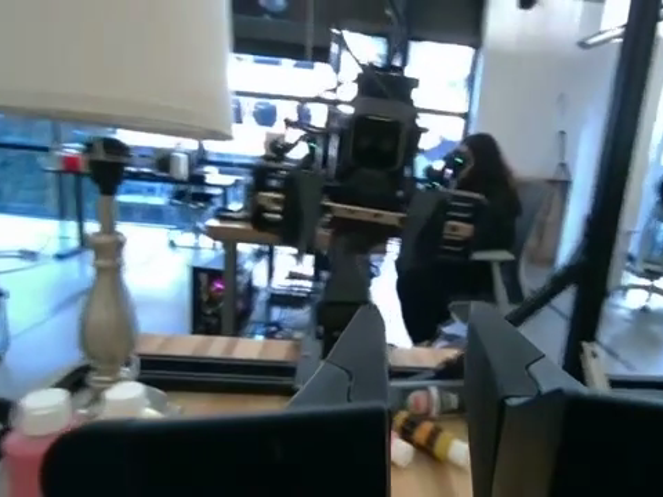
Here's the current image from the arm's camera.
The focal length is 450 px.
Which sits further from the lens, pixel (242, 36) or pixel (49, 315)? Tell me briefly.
Pixel (242, 36).
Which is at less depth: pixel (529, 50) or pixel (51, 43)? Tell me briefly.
Pixel (51, 43) is closest.
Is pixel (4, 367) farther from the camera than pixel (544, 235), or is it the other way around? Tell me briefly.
Probably pixel (544, 235).
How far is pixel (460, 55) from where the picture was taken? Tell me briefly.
Estimated at 4.26 m.
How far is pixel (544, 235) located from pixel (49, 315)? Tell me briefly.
Roughly 4.09 m in a straight line.
